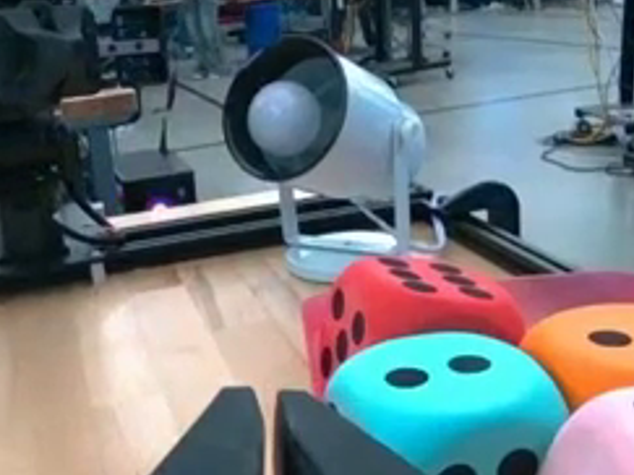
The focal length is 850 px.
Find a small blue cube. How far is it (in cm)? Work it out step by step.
Position in the image: (450, 395)
Edge pixels: (378, 344), (542, 461)
Span in the image = √((542 − 378)² + (461 − 344)²) = 201 px
Actual span ≈ 7.9 cm
Depth = focal length × actual span ÷ span in the image = 850 × 7.9 ÷ 201 = 33.4 cm
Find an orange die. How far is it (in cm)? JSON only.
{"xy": [606, 348], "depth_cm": 34.1}
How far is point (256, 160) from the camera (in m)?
0.650
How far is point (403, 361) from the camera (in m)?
0.350
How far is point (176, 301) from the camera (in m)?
0.676
